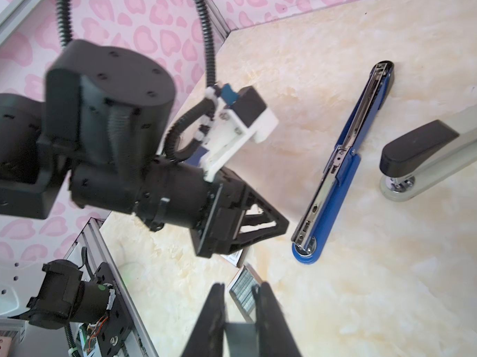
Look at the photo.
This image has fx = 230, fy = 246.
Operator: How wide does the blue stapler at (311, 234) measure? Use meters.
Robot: 0.038 metres
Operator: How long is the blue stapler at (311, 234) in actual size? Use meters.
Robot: 0.290 metres
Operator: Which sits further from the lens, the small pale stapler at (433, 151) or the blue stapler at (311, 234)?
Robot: The blue stapler
